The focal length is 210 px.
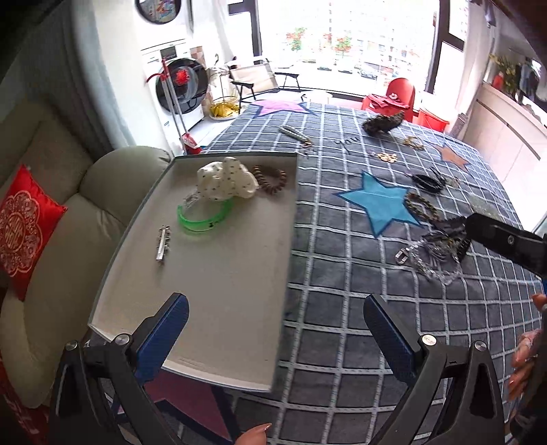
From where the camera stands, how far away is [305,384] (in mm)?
150

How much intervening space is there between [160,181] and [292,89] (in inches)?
68.17

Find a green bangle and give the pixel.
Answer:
[202,218]

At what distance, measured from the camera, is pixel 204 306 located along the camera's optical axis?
0.197 metres

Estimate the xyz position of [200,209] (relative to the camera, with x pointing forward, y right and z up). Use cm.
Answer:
(27.1, -10.1, 3.4)

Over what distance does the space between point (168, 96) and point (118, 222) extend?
2.937 feet

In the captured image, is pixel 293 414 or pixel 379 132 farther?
pixel 379 132

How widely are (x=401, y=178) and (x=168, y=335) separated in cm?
37.9

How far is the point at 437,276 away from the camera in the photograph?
0.200 meters

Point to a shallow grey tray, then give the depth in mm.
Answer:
[218, 301], 200 mm

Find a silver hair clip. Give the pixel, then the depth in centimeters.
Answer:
(163, 243), 23.7 centimeters

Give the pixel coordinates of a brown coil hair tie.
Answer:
[271, 176]

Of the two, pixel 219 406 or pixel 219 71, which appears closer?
pixel 219 406

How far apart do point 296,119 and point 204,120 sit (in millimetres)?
1746

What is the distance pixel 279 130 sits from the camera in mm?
414

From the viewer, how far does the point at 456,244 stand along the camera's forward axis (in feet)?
0.687

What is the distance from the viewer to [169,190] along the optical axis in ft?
0.983

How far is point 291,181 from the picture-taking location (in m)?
0.293

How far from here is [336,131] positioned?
40.9 cm

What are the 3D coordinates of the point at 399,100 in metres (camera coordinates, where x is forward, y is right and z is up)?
(1.306, 1.057, 1.147)

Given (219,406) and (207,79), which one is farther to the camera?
(207,79)

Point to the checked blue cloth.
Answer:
(342, 308)

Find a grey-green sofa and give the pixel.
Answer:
[68, 240]
